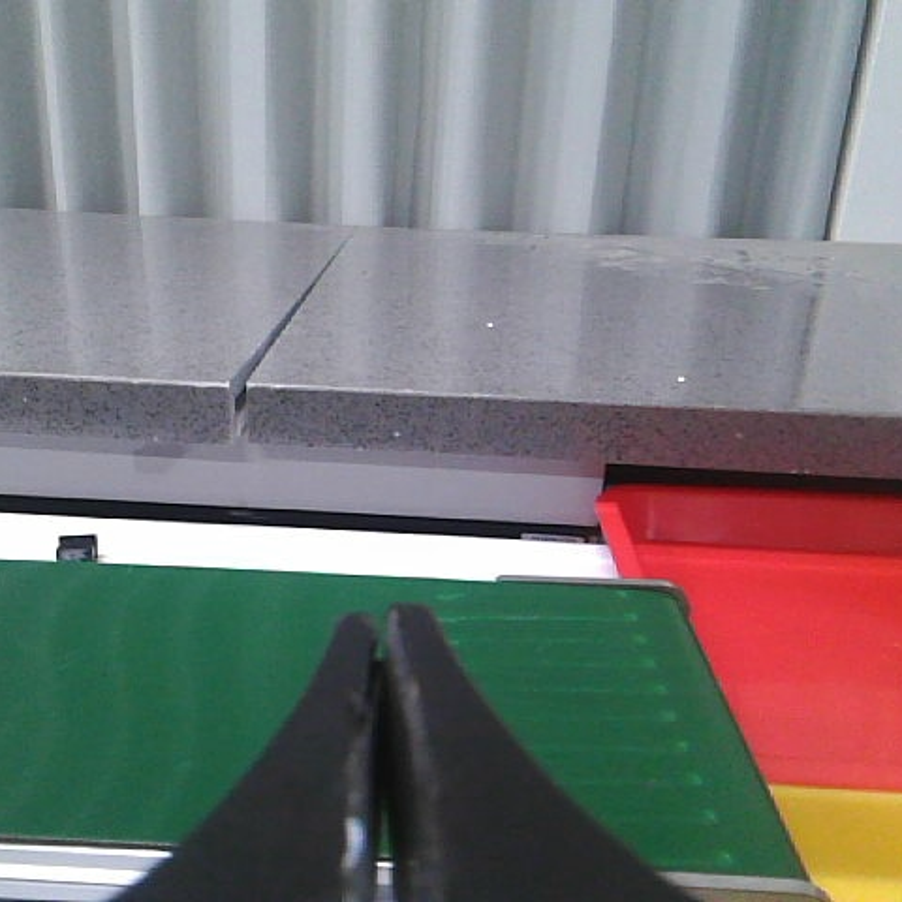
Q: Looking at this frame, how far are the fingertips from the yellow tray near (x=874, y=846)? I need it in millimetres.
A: 302 mm.
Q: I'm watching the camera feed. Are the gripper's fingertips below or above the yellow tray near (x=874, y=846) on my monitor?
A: Above.
